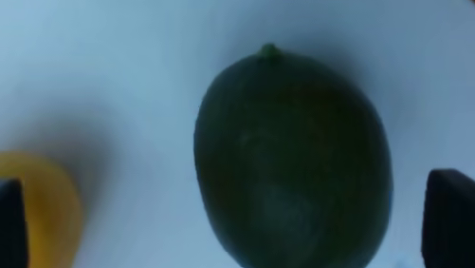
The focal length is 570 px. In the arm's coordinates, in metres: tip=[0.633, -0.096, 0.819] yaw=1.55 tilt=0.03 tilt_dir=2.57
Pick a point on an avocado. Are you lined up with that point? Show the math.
Avocado: at (292, 163)
Going straight down, the gripper lands at: (219, 117)
Offset right in the image ~ 0.018 m
Offset up in the image ~ -0.007 m
Image right, in the arm's axes = (cos(yaw), sin(yaw)) = (cos(1.55), sin(1.55)) = (0.021, 1.000)
Image up, in the arm's axes = (-sin(yaw), cos(yaw)) = (-1.000, 0.021)
Move = offset right * image right + offset up * image up = 0.018 * (0.021, 1.000) + (-0.007) * (-1.000, 0.021) = (0.007, 0.018) m
New position = tip + move = (0.633, -0.096) + (0.007, 0.018) = (0.640, -0.078) m
Distance to move = sqrt(0.007**2 + 0.018**2) = 0.019 m
Lined up (within 0.02 m)? 0.019 < 0.02, so yes
